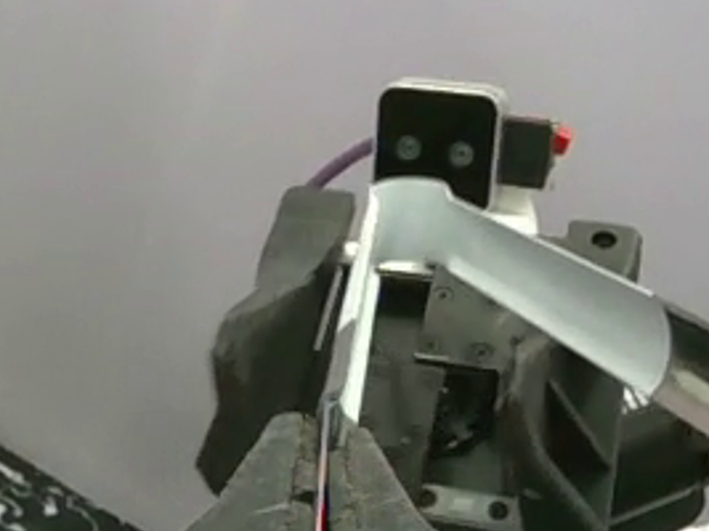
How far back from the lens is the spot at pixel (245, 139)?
35.8 in

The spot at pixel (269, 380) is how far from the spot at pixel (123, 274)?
29.2 in

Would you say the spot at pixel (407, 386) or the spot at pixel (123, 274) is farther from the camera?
the spot at pixel (123, 274)

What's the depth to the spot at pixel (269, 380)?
10.6 in

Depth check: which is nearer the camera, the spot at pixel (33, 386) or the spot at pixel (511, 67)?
the spot at pixel (511, 67)

